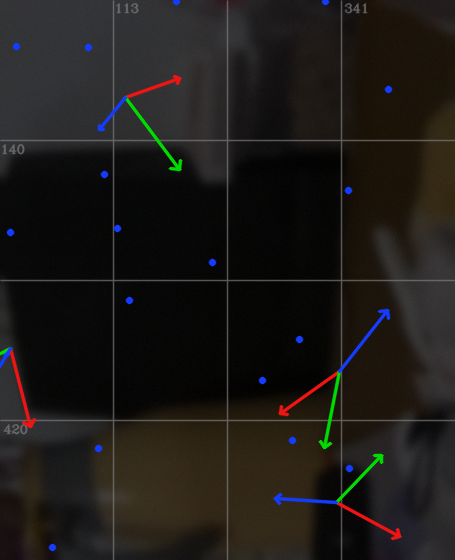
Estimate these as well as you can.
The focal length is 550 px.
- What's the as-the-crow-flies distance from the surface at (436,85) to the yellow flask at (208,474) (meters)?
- 0.323 m
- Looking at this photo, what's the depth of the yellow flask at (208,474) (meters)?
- 0.411 m
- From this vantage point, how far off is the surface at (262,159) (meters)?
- 0.450 m
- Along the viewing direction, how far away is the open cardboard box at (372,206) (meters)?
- 0.329 m
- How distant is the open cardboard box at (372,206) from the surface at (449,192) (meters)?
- 0.100 m
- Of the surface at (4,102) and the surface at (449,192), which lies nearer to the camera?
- the surface at (449,192)
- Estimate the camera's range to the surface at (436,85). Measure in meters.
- 0.304 m
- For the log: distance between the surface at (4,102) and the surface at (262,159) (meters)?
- 0.272 m
